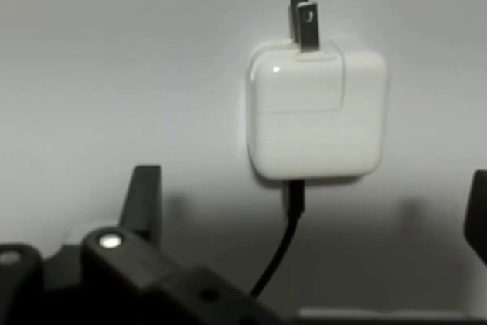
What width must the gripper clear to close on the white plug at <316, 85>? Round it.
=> 2 inches.
